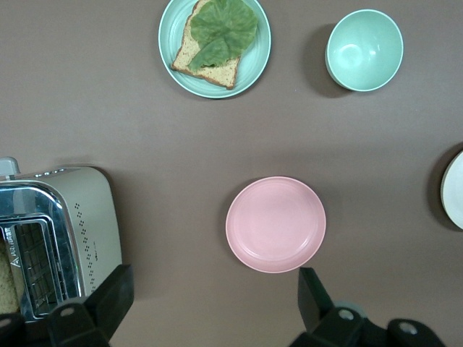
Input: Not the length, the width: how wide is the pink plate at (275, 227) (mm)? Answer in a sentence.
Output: The physical width of the pink plate at (275, 227) comes out to 198 mm.
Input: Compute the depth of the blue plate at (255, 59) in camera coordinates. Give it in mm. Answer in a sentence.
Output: In camera coordinates, the blue plate at (255, 59) has a depth of 512 mm.
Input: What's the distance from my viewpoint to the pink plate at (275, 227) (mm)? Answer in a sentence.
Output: The picture puts the pink plate at (275, 227) at a depth of 570 mm.
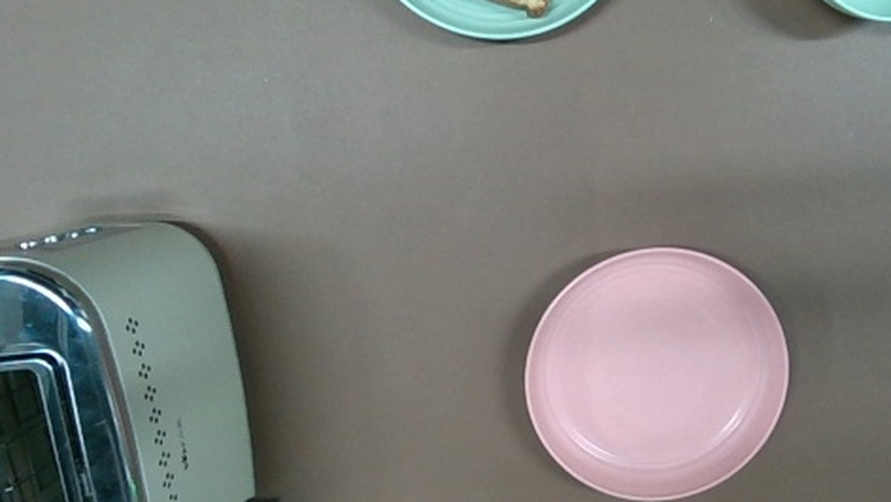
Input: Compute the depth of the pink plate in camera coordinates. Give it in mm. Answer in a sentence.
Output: In camera coordinates, the pink plate has a depth of 564 mm.
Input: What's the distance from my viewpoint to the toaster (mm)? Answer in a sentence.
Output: The picture puts the toaster at a depth of 375 mm.
